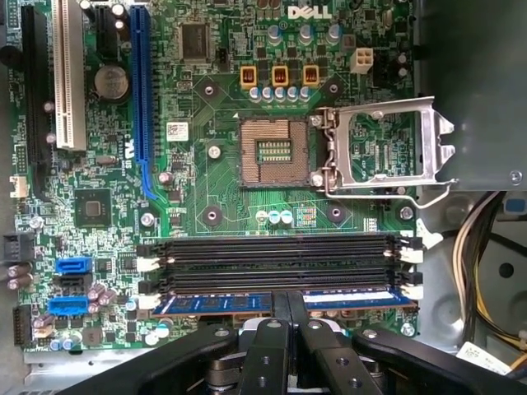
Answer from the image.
Would you mind estimating how wide the open CPU socket is? I need it in meters. Roughly is fine.
=> 0.04
Estimate depth: the ram. I need it in meters. Roughly is fine.
=> 0.18
